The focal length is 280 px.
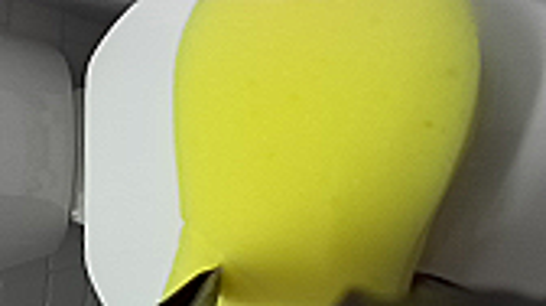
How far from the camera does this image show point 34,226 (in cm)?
33.2

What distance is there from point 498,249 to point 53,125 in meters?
0.417

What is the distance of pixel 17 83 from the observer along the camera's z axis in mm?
322

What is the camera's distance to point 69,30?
536 mm

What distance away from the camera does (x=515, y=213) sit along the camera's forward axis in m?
0.101

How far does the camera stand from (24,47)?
0.356 m

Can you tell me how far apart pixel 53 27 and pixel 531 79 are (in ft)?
2.209

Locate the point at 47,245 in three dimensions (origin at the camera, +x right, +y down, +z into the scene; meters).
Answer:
(-0.271, 0.112, 0.350)

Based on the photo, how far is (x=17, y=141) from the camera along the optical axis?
31.8cm

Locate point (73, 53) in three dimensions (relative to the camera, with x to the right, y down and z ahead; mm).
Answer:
(-375, -199, 550)

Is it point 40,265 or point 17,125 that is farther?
point 40,265

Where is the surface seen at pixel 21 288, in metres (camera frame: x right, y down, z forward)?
(-0.489, 0.265, 0.564)

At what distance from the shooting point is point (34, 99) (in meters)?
0.325

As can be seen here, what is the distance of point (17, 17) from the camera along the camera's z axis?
0.483m

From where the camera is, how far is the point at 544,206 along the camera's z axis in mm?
100

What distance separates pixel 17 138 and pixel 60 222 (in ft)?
0.363

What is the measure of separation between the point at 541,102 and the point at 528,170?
0.024m

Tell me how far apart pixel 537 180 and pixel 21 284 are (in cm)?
78.6

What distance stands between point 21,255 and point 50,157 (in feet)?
0.394
